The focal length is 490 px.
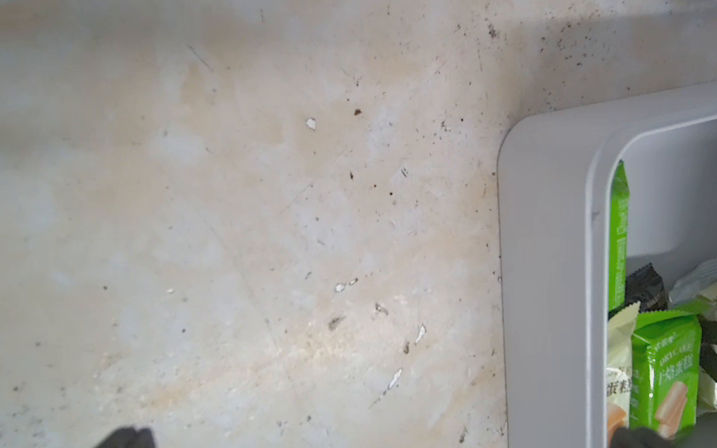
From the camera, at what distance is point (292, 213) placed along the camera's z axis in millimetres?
189

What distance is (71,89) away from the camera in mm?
147

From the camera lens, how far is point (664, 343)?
0.832ft

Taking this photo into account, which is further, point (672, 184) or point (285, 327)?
point (672, 184)

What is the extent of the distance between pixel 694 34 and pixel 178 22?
27.4cm

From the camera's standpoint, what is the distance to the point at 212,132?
0.552 ft

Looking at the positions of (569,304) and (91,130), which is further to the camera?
(569,304)

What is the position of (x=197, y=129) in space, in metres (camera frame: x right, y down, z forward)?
(-0.055, -0.031, 0.166)

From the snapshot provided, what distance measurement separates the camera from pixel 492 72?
211 millimetres

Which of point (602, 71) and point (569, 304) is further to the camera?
point (602, 71)

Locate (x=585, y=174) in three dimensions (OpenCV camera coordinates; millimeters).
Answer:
(85, -18, 182)

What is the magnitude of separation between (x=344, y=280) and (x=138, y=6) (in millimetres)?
122

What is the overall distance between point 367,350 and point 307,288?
0.041 meters

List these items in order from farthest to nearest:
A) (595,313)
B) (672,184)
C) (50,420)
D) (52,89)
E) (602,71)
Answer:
(672,184) → (602,71) → (595,313) → (50,420) → (52,89)

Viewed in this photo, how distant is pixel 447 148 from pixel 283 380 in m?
0.113

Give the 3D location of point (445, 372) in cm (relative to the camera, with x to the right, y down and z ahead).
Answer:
(4.1, 6.4, 24.4)

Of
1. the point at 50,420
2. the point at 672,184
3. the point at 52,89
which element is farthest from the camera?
the point at 672,184

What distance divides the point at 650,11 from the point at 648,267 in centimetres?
13.2

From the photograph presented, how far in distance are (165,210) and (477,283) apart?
14.4cm

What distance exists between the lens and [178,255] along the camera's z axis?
17.5 centimetres

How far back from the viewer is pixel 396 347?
0.227 meters

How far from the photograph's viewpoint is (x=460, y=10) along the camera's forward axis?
0.196m

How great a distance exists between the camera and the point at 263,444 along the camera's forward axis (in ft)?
0.692
